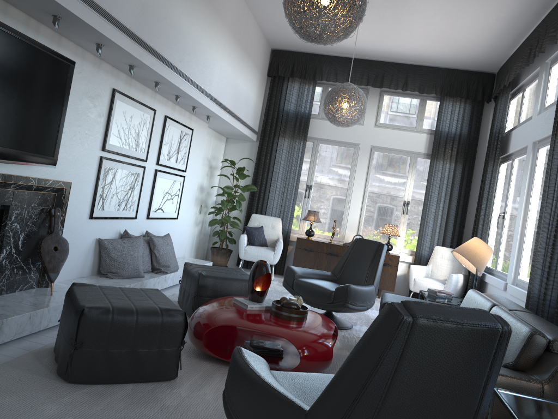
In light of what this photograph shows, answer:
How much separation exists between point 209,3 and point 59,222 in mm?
2562

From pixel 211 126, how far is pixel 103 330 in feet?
14.4

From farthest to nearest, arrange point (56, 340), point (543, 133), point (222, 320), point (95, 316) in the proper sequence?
1. point (543, 133)
2. point (222, 320)
3. point (56, 340)
4. point (95, 316)

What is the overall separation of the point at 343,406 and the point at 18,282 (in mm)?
2669

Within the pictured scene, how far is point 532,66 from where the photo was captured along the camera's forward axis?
5.41 meters

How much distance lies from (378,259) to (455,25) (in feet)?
9.19

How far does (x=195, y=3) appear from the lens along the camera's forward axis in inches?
171

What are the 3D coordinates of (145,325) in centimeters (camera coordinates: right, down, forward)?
(-67, 68, 243)

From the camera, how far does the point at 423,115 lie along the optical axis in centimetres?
692

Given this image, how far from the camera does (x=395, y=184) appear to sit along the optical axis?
6959 mm

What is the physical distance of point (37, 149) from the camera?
9.94ft

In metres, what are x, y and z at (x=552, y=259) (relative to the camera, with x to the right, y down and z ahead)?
(2.06, 0.52, 3.65)

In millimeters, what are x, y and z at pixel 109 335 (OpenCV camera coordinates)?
(-828, 707, 2355)

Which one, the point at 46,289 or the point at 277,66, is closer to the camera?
the point at 46,289

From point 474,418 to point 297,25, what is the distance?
2.29 meters

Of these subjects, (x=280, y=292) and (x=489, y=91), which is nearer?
(x=280, y=292)

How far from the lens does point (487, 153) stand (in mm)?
6390

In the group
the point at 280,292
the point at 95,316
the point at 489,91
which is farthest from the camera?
the point at 489,91

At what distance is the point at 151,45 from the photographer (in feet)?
12.1

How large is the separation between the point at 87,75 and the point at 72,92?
0.21 m

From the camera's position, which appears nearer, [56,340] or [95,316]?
[95,316]

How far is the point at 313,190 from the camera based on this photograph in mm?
7170

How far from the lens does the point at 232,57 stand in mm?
5585
